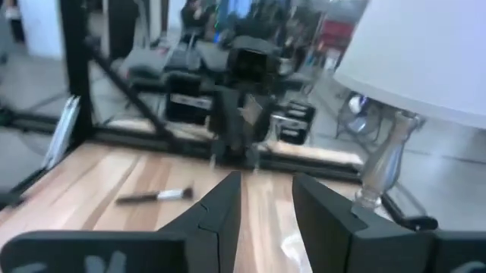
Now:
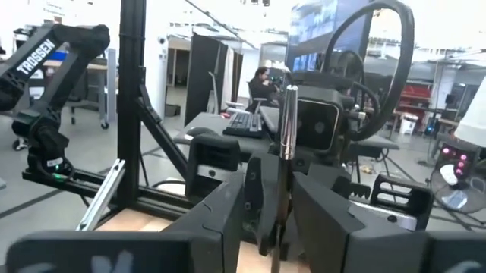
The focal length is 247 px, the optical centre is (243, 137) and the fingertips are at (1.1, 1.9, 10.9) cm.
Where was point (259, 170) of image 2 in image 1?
[220, 99]
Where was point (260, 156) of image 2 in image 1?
[221, 90]
